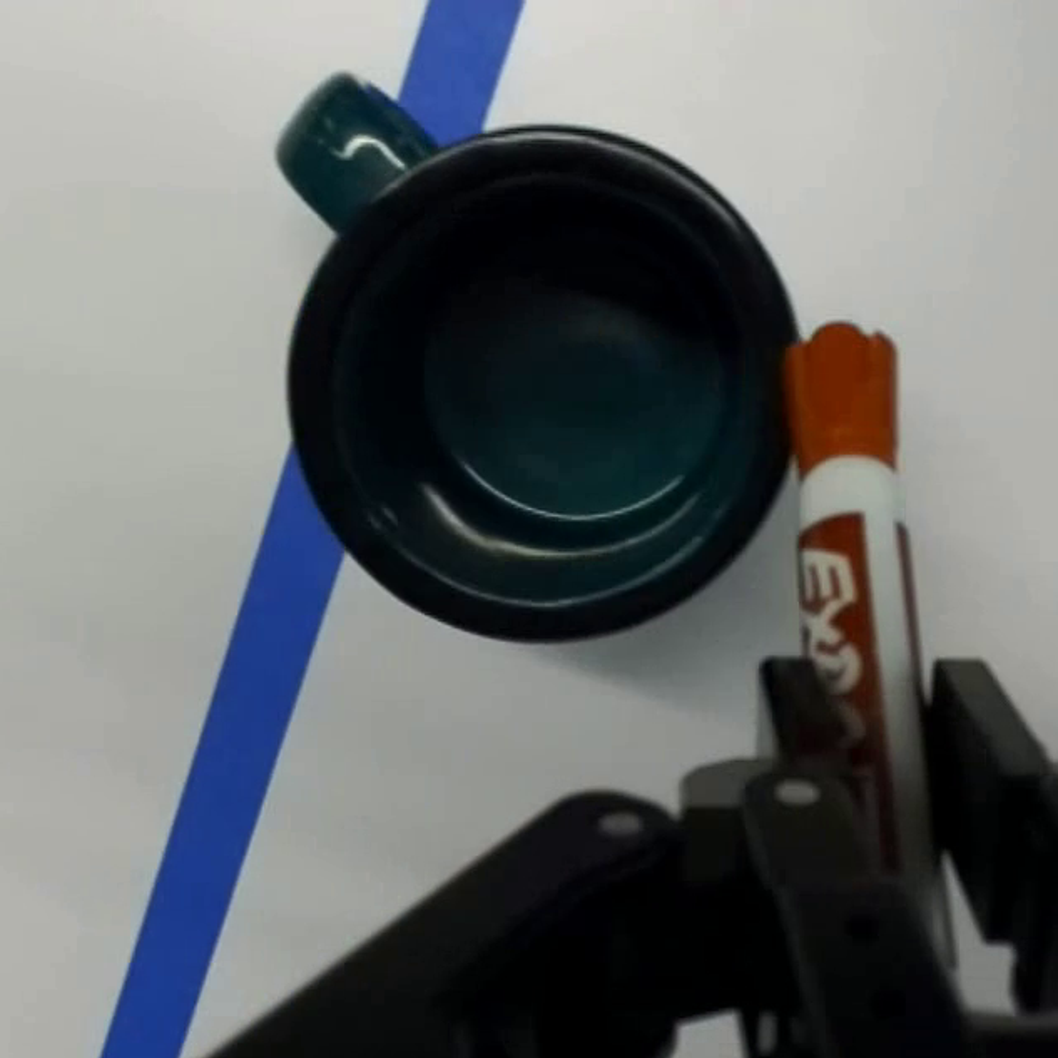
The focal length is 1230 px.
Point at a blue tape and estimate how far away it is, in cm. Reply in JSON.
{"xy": [204, 854], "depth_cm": 36.8}
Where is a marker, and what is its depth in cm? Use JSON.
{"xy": [858, 624], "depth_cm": 17.6}
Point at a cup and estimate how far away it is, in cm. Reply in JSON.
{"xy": [545, 320], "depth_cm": 25.7}
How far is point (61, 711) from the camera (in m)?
0.360
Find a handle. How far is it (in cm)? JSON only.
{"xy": [351, 144], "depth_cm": 26.9}
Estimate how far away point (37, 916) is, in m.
0.375
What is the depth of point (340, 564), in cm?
34.7
